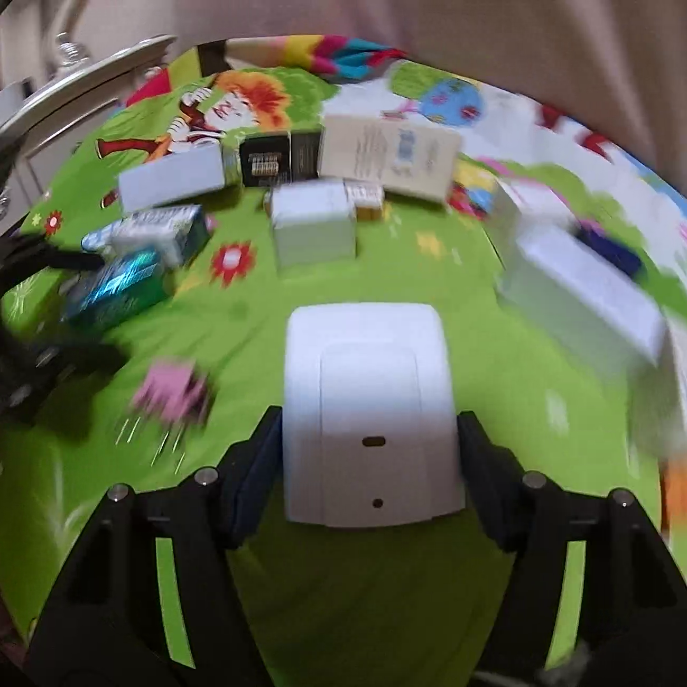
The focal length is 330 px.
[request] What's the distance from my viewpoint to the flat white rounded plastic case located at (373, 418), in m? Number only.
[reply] 0.102
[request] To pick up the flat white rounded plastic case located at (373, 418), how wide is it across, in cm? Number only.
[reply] 5.7
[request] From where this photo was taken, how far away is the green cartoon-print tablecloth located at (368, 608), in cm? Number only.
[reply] 9.0
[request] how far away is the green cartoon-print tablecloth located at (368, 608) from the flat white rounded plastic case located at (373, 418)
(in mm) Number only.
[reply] 78
